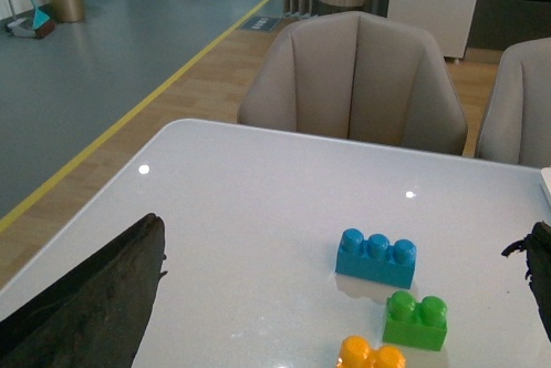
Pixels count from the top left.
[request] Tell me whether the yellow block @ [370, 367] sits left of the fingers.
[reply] no
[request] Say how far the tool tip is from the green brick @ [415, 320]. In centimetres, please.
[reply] approx 40.9 centimetres
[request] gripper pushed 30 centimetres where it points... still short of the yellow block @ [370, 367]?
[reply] no
